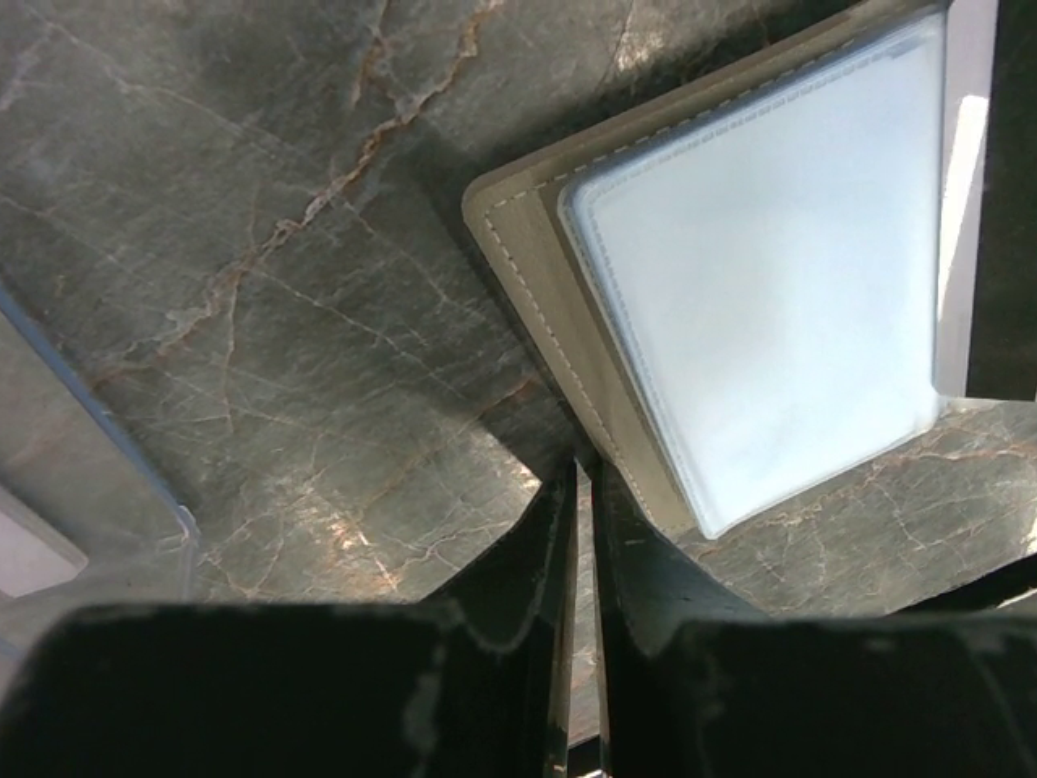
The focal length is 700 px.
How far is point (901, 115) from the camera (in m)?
0.102
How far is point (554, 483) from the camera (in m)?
0.129
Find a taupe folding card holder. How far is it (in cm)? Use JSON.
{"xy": [545, 206], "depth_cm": 10.2}
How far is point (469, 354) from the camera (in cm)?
12.1
